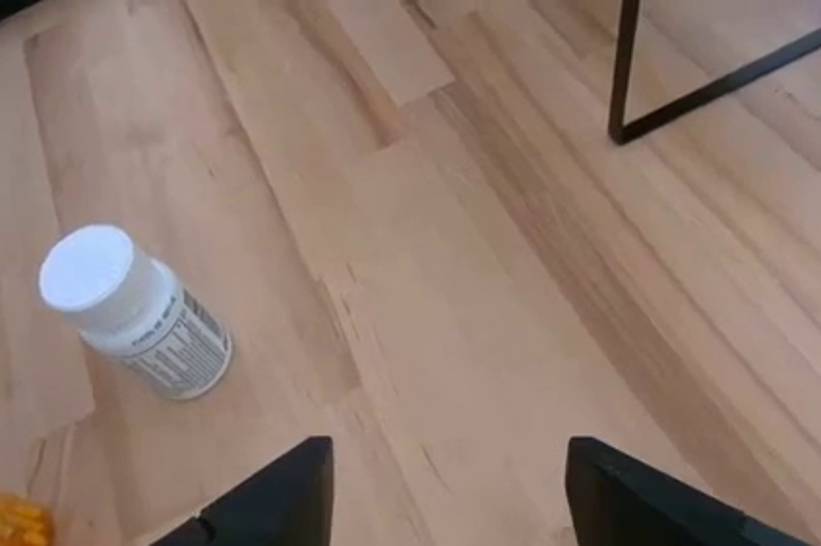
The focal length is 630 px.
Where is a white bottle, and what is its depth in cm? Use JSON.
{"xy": [117, 291], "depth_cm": 25.9}
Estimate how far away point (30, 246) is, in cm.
41.1
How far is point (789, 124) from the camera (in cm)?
33.5
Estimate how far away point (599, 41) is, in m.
0.39
